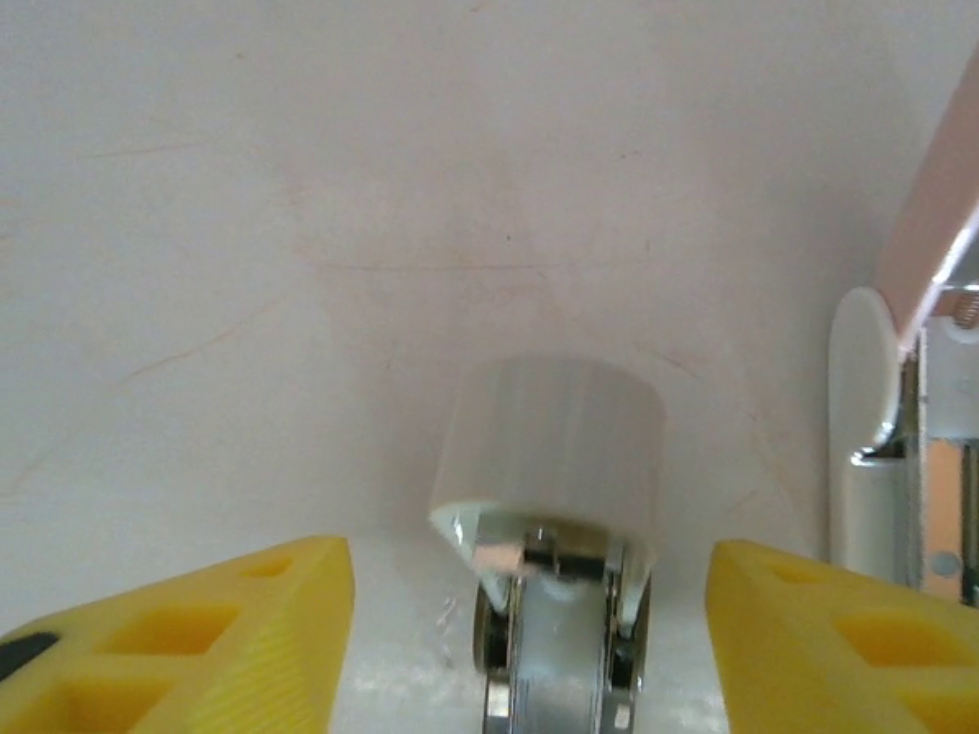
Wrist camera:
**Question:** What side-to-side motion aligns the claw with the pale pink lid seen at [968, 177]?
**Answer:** 5.0 cm right

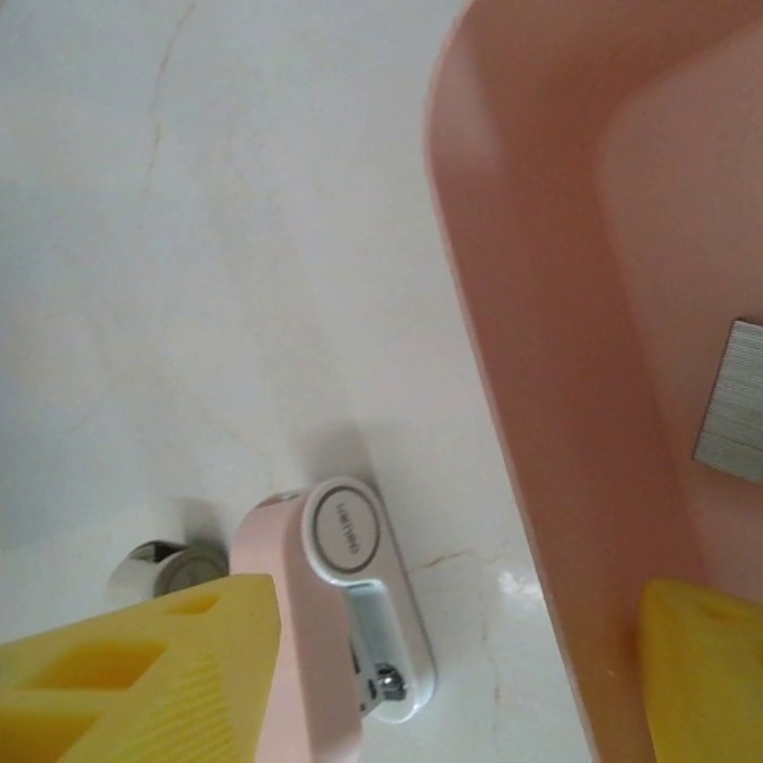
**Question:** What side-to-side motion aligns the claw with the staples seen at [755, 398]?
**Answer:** 4.9 cm right

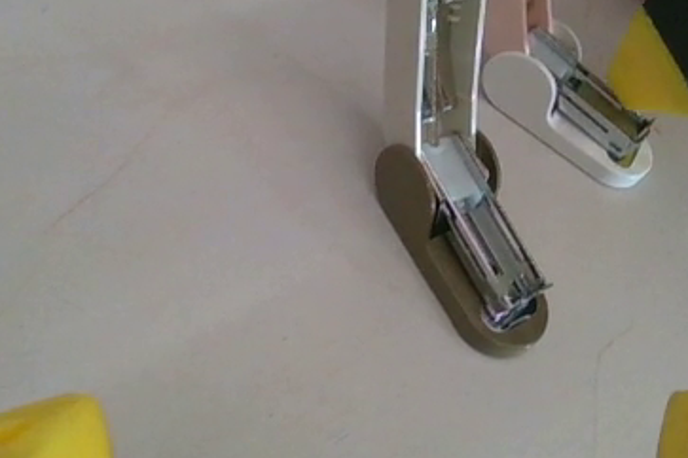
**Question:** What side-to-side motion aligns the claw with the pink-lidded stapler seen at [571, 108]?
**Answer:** 6.4 cm right

